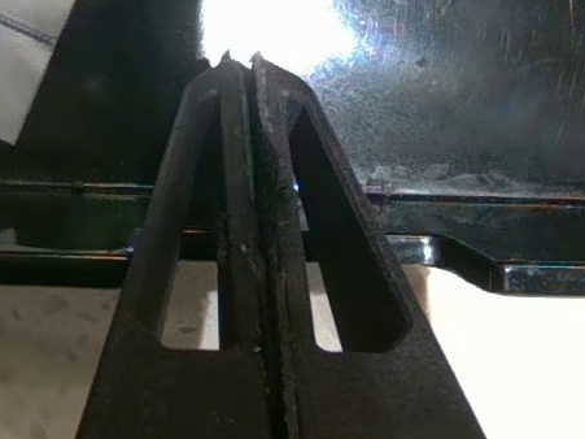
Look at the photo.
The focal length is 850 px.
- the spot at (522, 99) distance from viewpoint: 16.4 cm
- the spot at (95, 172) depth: 15.0 cm
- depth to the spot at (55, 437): 15.5 cm
